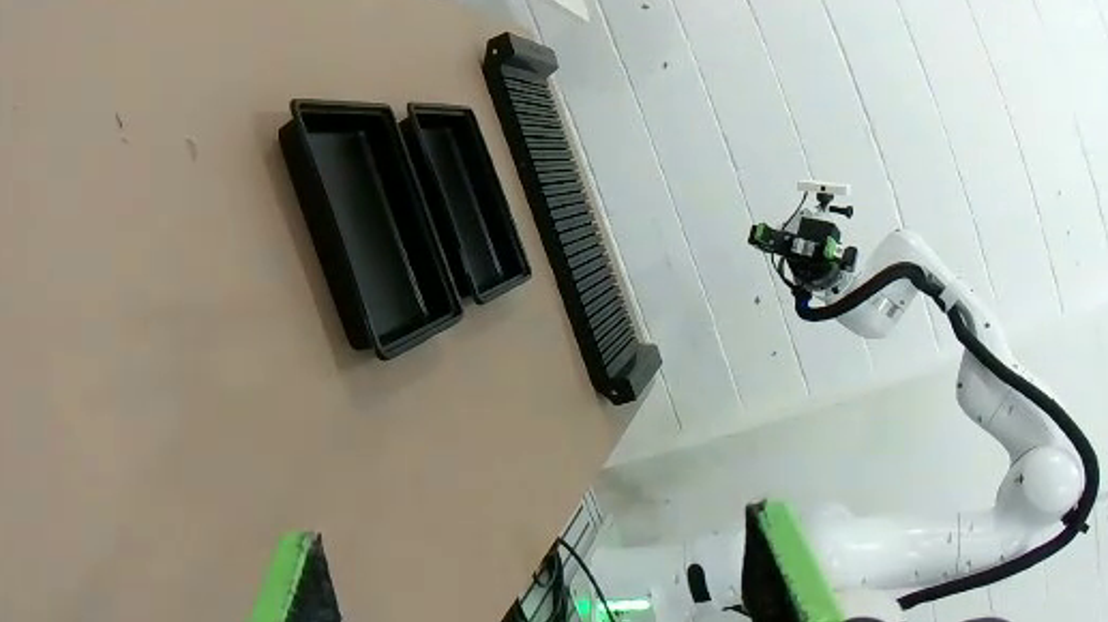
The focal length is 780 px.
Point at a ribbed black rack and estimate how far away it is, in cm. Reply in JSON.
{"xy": [620, 363], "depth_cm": 96.9}
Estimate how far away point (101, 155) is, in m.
0.362
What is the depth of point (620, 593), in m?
1.036
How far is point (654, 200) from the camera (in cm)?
208.5
